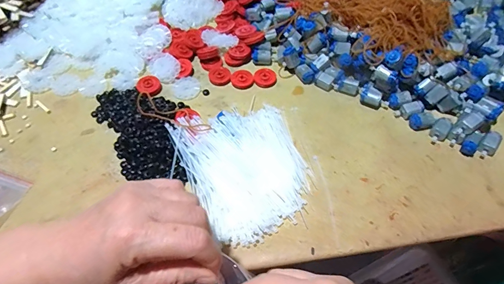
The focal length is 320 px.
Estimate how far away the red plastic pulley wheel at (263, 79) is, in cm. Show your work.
Edges: (253, 78), (277, 78)
Physical span ≈ 3.4 cm
Apparent span = 277 − 253 = 24 px
Distance = focal length × physical span / apparent span = 320 × 3.4 / 24 = 45.3 cm
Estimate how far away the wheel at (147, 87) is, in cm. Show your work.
Edges: (135, 86), (162, 86)
Physical span ≈ 3.9 cm
Apparent span = 162 − 135 = 27 px
Distance = focal length × physical span / apparent span = 320 × 3.9 / 27 = 46.2 cm
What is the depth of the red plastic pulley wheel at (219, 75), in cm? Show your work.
Edges: (208, 76), (231, 76)
Physical span ≈ 3.4 cm
Apparent span = 231 − 208 = 23 px
Distance = focal length × physical span / apparent span = 320 × 3.4 / 23 = 47.3 cm
